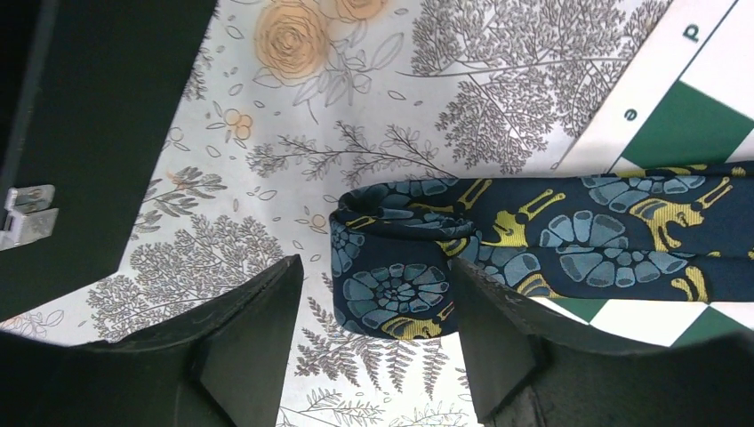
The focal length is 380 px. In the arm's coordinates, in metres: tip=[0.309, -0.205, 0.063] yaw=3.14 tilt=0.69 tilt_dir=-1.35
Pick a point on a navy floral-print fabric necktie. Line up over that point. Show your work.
Navy floral-print fabric necktie: at (639, 235)
Going straight down, the gripper lands at: (376, 260)
Gap right in the picture ≈ 0.112 m
Gap up in the picture ≈ 0.007 m
Picture right, in the arm's axes = (cos(yaw), sin(yaw)) = (cos(3.14), sin(3.14)) = (-1.000, 0.002)
Picture up, in the arm's axes = (-sin(yaw), cos(yaw)) = (-0.002, -1.000)
Move = gap right × picture right + gap up × picture up = 0.112 × (-1.000, 0.002) + 0.007 × (-0.002, -1.000) = (-0.112, -0.007) m
New position = tip + move = (0.309, -0.205) + (-0.112, -0.007) = (0.197, -0.212) m
Length of the move = √((-0.112)² + (-0.007)²) = 0.112 m
Lined up to begin with (within 0.02 m)? 0.112 ≥ 0.02, so no
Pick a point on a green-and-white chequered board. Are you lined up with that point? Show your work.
Green-and-white chequered board: at (674, 119)
Going straight down, the gripper lands at: (376, 260)
Gap right in the picture ≈ 0.123 m
Gap up in the picture ≈ 0.056 m
Picture right, in the arm's axes = (cos(yaw), sin(yaw)) = (cos(3.14), sin(3.14)) = (-1.000, 0.002)
Picture up, in the arm's axes = (-sin(yaw), cos(yaw)) = (-0.002, -1.000)
Move = gap right × picture right + gap up × picture up = 0.123 × (-1.000, 0.002) + 0.056 × (-0.002, -1.000) = (-0.123, -0.056) m
New position = tip + move = (0.309, -0.205) + (-0.123, -0.056) = (0.186, -0.261) m
Length of the move = √((-0.123)² + (-0.056)²) = 0.135 m
Lined up (within 0.02 m)? 0.135 ≥ 0.02, so no
